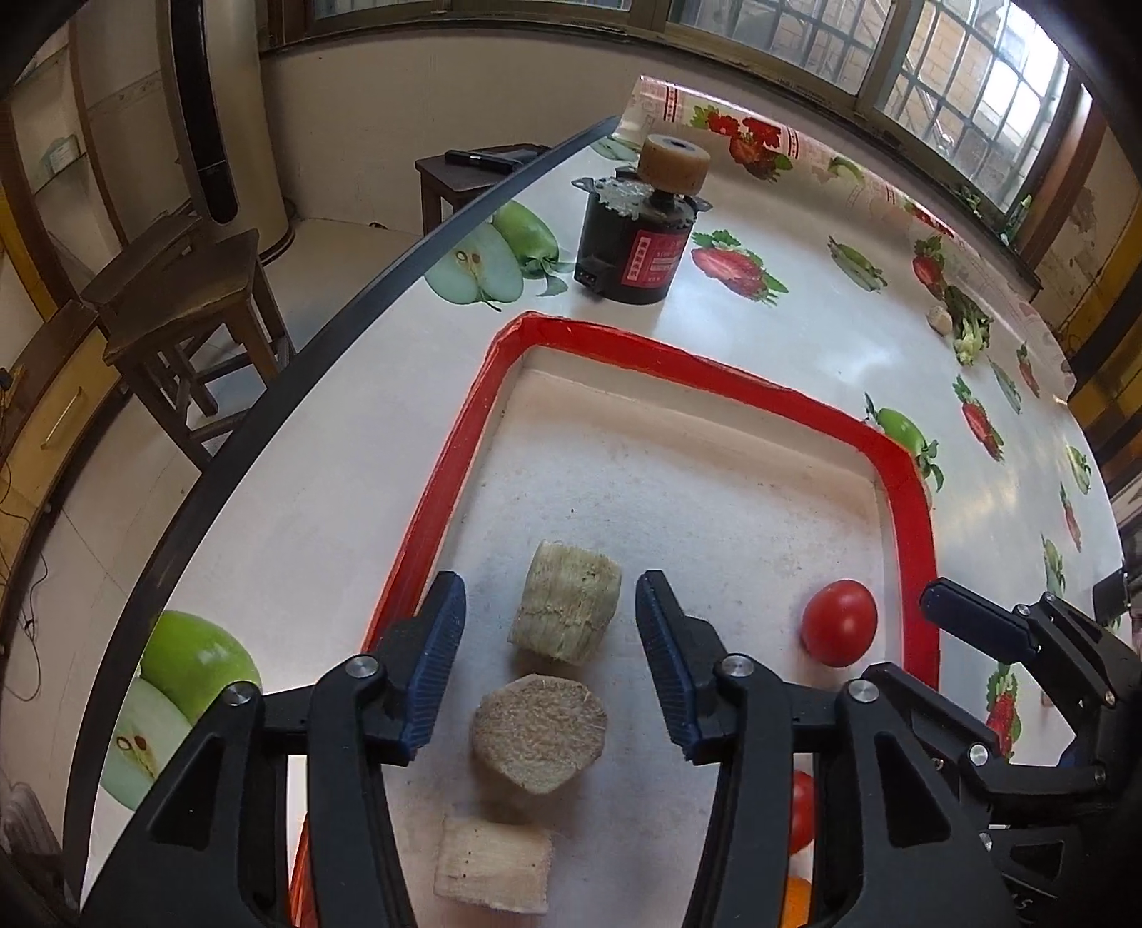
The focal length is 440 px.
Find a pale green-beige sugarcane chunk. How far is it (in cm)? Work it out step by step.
Pixel: (569, 600)
Endpoints: (551, 657), (584, 549)
Span in pixels = √((584 - 551)² + (657 - 549)²) = 113 px
Real span ≈ 3.2 cm
Depth = focal length × real span / span in pixels = 440 × 3.2 / 113 = 12.5 cm
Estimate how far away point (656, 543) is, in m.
0.157
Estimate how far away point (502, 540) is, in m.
0.152
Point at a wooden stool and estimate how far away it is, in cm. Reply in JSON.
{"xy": [212, 288], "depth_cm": 61.1}
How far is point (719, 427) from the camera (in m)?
0.186
